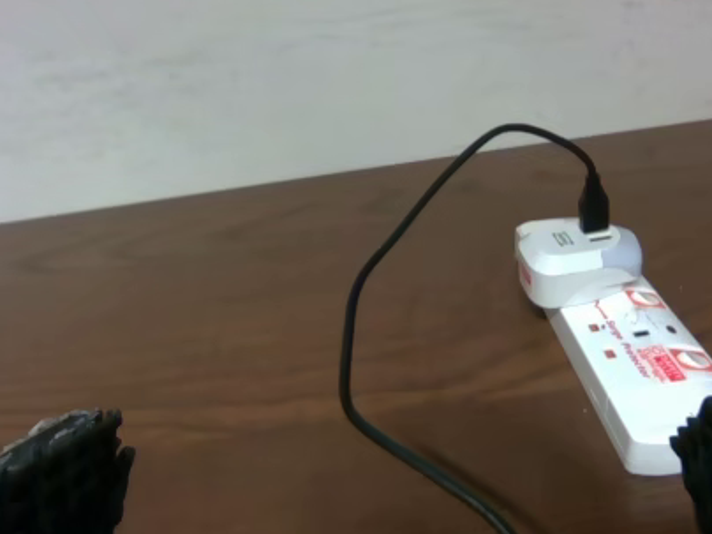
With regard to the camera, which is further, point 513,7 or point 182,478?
point 513,7

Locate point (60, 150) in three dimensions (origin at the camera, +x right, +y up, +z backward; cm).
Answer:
(-30.2, 12.0, -59.8)

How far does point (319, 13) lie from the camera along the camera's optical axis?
527mm

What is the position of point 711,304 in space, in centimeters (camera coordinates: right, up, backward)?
(22.0, -2.3, -34.0)

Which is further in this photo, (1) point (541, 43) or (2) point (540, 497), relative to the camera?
(1) point (541, 43)

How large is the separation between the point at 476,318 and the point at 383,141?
0.280 meters

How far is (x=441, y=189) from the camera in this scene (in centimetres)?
53.1

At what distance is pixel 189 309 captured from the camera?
443mm

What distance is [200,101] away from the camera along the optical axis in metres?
0.571

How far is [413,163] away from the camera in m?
0.595

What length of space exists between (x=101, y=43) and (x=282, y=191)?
216 mm

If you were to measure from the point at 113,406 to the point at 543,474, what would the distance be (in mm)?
260

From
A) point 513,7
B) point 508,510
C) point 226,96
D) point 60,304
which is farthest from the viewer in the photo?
point 226,96

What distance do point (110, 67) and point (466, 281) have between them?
40.0 centimetres

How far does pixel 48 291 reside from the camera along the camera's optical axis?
0.504 meters

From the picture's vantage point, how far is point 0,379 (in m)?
0.413

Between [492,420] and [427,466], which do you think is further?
[492,420]

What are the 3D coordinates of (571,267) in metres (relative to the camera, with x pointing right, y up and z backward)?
(0.122, 0.000, -0.314)

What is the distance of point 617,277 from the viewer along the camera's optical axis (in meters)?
0.323

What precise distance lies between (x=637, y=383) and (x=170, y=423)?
25.9 centimetres

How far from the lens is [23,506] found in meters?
0.076

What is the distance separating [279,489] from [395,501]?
0.060m

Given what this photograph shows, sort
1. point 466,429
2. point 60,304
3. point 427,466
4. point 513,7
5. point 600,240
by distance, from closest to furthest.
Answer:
point 427,466
point 466,429
point 600,240
point 60,304
point 513,7
